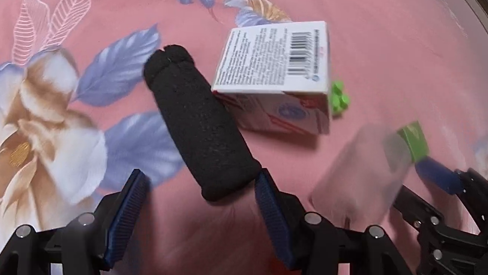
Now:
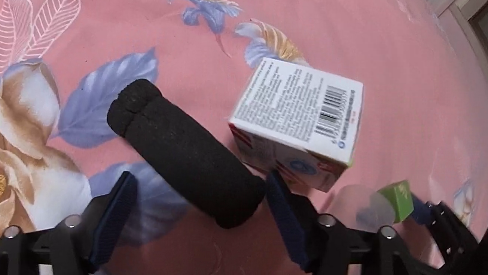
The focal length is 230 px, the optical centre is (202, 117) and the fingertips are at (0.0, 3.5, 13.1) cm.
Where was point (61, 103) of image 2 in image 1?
[79, 74]
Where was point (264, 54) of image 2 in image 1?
[252, 18]
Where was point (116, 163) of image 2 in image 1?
[128, 115]
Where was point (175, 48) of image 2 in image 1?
[174, 22]
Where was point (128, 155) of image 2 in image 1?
[138, 108]
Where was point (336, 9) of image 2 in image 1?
out of view
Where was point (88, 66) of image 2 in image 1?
[101, 44]
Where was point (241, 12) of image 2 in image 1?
out of view
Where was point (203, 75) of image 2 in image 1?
[200, 39]
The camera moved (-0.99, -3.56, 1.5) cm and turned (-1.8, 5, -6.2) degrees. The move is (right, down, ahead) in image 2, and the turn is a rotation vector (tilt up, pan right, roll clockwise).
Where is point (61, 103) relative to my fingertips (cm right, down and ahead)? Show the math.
In image 1: (79, 74)
Lens distortion: too large to triangulate
Depth ~ 12.0 cm
Right of the camera ~ -8.6 cm
Down from the camera ~ -0.9 cm
Offset = (right, down, depth) - fingertips = (-8.6, -0.9, 12.0) - (0.0, 3.5, 13.1) = (-8.6, -4.4, -1.1) cm
Between the fingers? no
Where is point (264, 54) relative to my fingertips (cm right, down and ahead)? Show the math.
In image 1: (252, 18)
Lens distortion: too large to triangulate
Depth ~ 16.2 cm
Right of the camera ~ 4.6 cm
Down from the camera ~ -4.7 cm
Offset = (right, down, depth) - fingertips = (4.6, -4.7, 16.2) - (0.0, 3.5, 13.1) = (4.6, -8.2, 3.1) cm
Between the fingers? no
